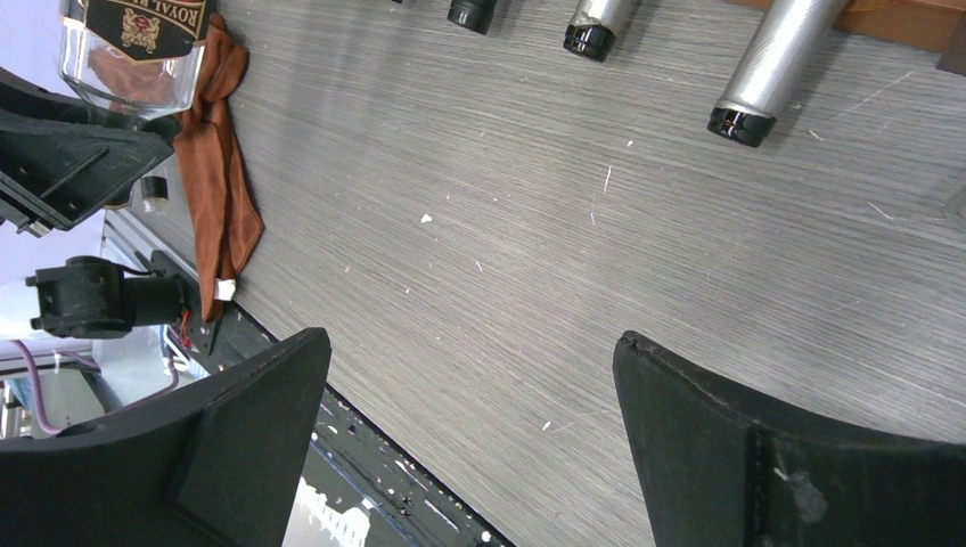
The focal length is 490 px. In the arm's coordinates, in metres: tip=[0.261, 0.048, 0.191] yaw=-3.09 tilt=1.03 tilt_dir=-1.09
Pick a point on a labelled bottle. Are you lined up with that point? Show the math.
Labelled bottle: pixel (132, 42)
Where the gripper would land, going straight down: (641, 314)
Gap right in the image ≈ -0.220 m
Gap up in the image ≈ 0.152 m
Image right, in the arm's axes = (cos(yaw), sin(yaw)) = (cos(-3.09), sin(-3.09)) = (-0.999, -0.052)
Image up, in the arm's axes = (-sin(yaw), cos(yaw)) = (0.052, -0.999)
Move = gap right * image right + gap up * image up = -0.220 * (-0.999, -0.052) + 0.152 * (0.052, -0.999) = (0.228, -0.140) m
Goal = tip + move = (0.261, 0.048) + (0.228, -0.140) = (0.489, -0.092) m
Distance to move = sqrt(0.228^2 + (-0.140)^2) = 0.268 m
Lined up (within 0.02 m)? 0.268 >= 0.02, so no
